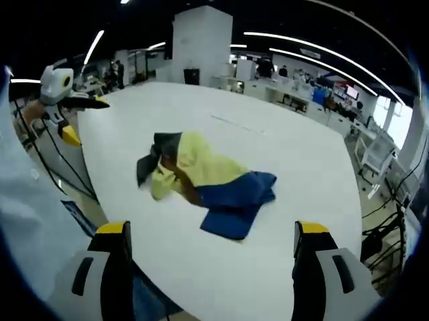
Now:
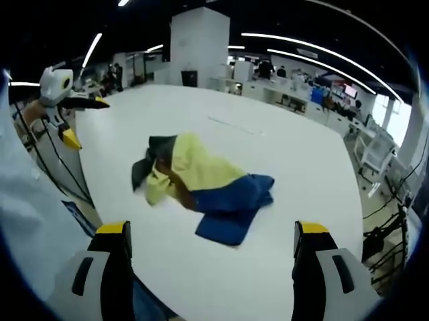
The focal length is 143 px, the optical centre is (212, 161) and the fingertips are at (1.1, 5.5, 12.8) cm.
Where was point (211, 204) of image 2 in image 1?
[216, 199]
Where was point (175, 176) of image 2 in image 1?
[180, 172]
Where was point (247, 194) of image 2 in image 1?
[250, 191]
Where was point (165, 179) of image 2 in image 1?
[170, 175]
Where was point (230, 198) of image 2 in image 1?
[234, 194]
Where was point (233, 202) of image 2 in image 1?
[237, 198]
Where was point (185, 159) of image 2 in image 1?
[190, 156]
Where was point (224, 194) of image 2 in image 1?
[228, 190]
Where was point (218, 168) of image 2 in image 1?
[223, 165]
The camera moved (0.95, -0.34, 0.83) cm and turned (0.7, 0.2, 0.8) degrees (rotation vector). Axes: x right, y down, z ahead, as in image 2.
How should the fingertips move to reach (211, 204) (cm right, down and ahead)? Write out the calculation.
Same point in image 1: (216, 199)
Lens distortion: small
Corrected for the turn = (216, 199) rotated by (-0.7, -0.2, -0.8) degrees = (216, 201)
Parallax in x = 216 - 211 = 5 px, too small to triangulate
Estimated depth ≈ 27.6 cm
Right of the camera ≈ -0.1 cm
Down from the camera ≈ 8.6 cm
Offset = (right, down, depth) - fingertips = (-0.1, 8.6, 27.6) - (1.1, 5.5, 12.8) = (-1.2, 3.1, 14.8) cm
Is that point where the fingertips would close? no
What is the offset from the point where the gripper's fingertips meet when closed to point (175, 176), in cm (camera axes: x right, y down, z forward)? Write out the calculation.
Same point in image 1: (180, 172)
Lens distortion: small
Corrected for the turn = (180, 172) rotated by (-0.7, -0.2, -0.8) degrees = (180, 174)
Parallax in x = 180 - 175 = 5 px, too small to triangulate
Estimated depth ≈ 31.1 cm
Right of the camera ≈ -8.2 cm
Down from the camera ≈ 3.3 cm
Offset = (right, down, depth) - fingertips = (-8.2, 3.3, 31.1) - (1.1, 5.5, 12.8) = (-9.3, -2.2, 18.3) cm
Is that point where the fingertips would close? no
